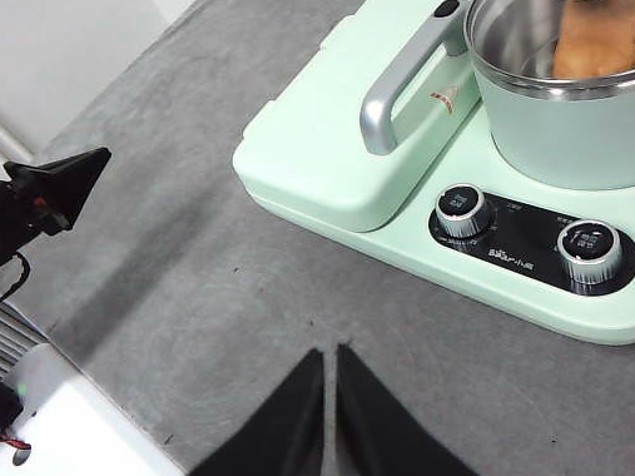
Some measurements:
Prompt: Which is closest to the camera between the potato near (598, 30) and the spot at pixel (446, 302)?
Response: The potato near (598, 30) is nearer the lens.

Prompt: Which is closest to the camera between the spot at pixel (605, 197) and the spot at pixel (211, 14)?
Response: The spot at pixel (605, 197) is nearer the lens.

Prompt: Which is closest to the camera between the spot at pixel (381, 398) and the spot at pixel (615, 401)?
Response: The spot at pixel (381, 398) is nearer the lens.

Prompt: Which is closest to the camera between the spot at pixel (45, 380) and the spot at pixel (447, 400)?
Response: The spot at pixel (447, 400) is nearer the lens.

